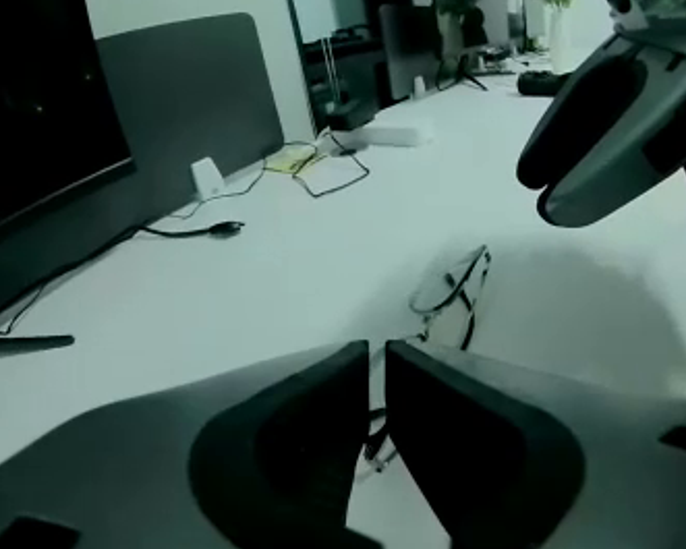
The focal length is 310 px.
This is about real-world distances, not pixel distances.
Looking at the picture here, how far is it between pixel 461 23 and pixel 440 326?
0.89m

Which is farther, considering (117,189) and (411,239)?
(117,189)

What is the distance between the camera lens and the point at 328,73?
0.95m

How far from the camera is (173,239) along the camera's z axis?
15.07 inches

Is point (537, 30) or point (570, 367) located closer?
point (570, 367)

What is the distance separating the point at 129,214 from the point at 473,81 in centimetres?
96.0

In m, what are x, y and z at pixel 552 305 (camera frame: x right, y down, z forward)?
(0.141, 0.027, 0.192)

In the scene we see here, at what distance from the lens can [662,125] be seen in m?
0.08

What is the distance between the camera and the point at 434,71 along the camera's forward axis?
780mm

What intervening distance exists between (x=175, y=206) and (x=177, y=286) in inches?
7.72

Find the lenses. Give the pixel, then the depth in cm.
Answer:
(450, 286), 23.1 cm

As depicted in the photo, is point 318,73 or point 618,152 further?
point 318,73

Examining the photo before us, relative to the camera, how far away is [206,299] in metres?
0.28

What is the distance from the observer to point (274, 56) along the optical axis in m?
0.68

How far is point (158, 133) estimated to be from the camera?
37.1 cm

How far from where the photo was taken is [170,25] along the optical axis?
12.27 inches

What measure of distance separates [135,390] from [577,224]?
0.30 metres

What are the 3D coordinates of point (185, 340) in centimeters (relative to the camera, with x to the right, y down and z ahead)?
(-12.6, 5.7, 24.9)
